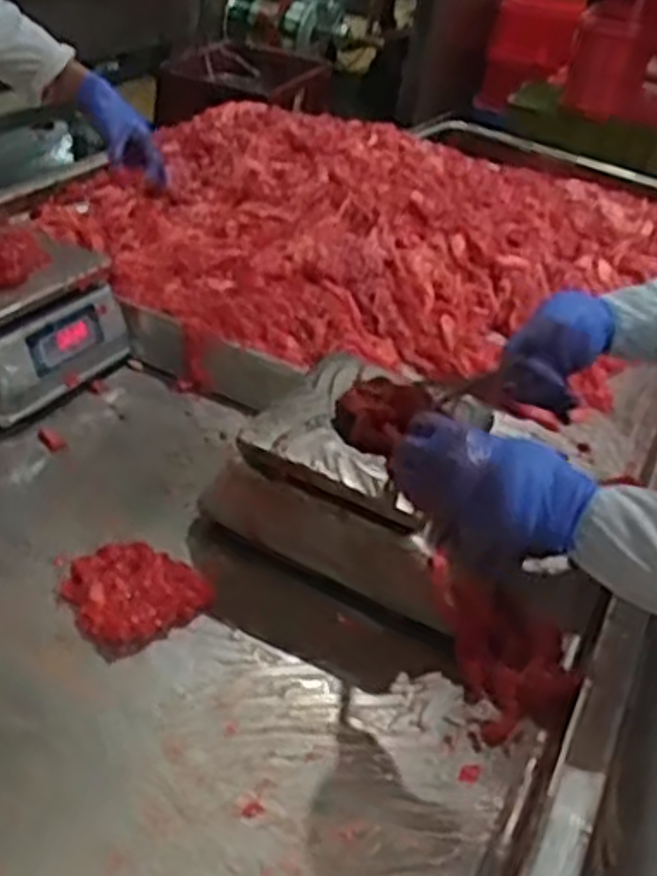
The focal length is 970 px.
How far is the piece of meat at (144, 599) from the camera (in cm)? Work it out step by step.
Edges: (80, 631), (196, 569)
Real size ≈ 11.5 cm
Size in pixels = √((196 - 80)² + (631 - 569)²) = 132 px
Depth = focal length · real size / size in pixels = 970 · 11.5 / 132 = 84.5 cm
